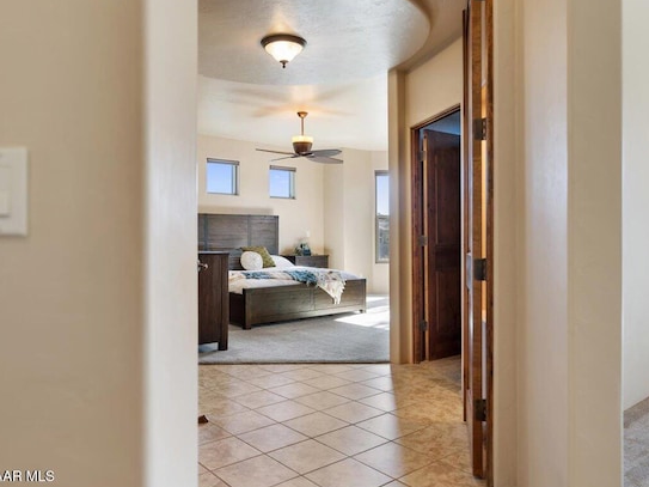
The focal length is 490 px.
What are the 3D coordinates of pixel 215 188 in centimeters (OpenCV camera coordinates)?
(-185, -93, 827)

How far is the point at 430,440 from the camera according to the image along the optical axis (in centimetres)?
261

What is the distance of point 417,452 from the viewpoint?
2460 mm

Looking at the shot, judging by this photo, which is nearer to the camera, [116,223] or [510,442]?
[116,223]

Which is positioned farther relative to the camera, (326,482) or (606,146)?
(326,482)

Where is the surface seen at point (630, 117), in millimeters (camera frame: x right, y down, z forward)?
(1984, -814, 3196)

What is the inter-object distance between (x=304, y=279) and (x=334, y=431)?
382cm

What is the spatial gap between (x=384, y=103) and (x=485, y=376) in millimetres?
4600

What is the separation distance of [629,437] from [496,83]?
204cm

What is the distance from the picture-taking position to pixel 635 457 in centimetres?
241

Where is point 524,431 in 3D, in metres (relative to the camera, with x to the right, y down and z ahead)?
(0.78, 0.74, 1.93)

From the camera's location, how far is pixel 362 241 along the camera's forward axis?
31.3 ft

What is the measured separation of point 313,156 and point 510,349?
4734mm

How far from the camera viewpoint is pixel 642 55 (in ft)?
10.8

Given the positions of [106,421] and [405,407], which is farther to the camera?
[405,407]

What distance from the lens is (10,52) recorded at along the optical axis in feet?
2.09

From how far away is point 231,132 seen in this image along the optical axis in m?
7.77

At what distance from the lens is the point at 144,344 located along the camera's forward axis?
0.63 metres

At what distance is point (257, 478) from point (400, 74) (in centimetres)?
340

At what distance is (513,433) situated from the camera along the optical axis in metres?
2.01

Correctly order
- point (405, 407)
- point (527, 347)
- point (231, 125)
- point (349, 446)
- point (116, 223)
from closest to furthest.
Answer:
point (116, 223) < point (527, 347) < point (349, 446) < point (405, 407) < point (231, 125)

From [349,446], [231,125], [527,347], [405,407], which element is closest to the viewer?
[527,347]

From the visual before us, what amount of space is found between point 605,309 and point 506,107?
1027mm
